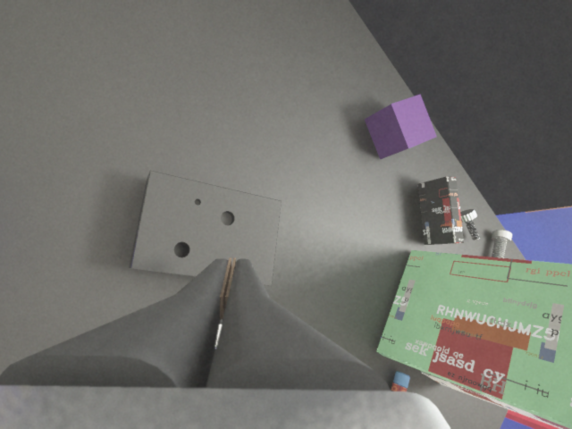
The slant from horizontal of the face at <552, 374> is 76 deg.
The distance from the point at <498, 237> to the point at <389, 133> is 194 mm.
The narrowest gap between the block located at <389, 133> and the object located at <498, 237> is 149 mm.
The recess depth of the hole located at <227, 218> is 6 mm.
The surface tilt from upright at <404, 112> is 90 deg.
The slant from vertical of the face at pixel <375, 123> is 0 deg.
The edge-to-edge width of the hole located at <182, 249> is 11 mm.
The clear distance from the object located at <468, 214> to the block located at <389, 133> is 95 mm.
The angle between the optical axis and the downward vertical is 29 deg.
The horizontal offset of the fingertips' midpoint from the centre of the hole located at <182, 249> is 11 mm.
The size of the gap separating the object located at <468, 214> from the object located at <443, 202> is 34 mm.
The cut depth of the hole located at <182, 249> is 20 mm.
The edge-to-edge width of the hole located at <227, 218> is 11 mm.
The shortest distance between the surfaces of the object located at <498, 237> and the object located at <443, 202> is 84 mm.
